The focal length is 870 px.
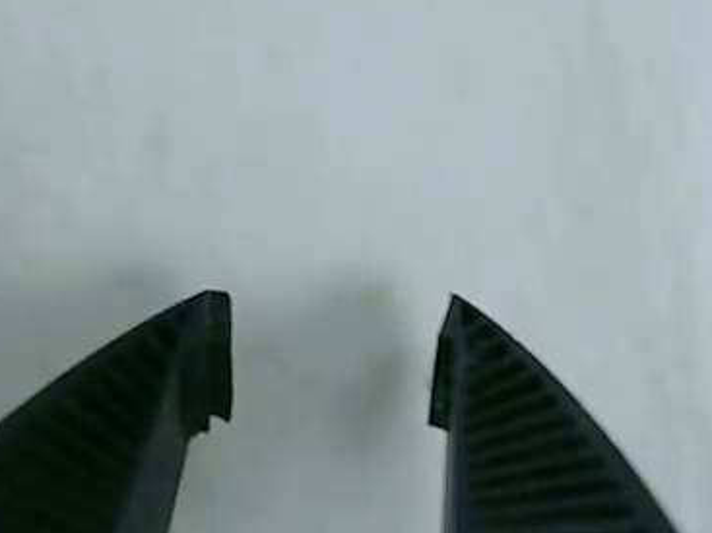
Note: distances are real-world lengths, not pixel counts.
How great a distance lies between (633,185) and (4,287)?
3.97 inches

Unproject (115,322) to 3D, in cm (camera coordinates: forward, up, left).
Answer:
(13.7, -0.9, 3.8)

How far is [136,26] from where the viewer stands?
0.14 meters

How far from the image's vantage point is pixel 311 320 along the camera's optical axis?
138 mm

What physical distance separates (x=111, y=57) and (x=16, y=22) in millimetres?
17

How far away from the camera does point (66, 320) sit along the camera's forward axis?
0.450 feet

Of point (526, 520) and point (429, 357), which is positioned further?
point (429, 357)

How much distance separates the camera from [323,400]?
13.8 cm

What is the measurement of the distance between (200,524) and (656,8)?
0.11 m

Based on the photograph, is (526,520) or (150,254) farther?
(150,254)

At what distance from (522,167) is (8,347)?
0.09 meters

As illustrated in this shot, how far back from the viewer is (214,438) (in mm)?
138

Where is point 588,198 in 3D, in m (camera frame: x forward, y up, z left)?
(0.141, 0.011, -0.036)

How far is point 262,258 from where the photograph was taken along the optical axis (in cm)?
13.8

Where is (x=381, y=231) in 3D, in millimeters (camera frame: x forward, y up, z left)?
(139, 6, -4)

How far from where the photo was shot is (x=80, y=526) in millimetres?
88

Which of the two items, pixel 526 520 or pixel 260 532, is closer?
pixel 526 520

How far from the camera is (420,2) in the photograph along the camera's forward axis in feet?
0.46

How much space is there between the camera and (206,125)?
0.14 m

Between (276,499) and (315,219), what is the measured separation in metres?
0.04

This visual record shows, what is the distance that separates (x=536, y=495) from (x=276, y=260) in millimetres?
58
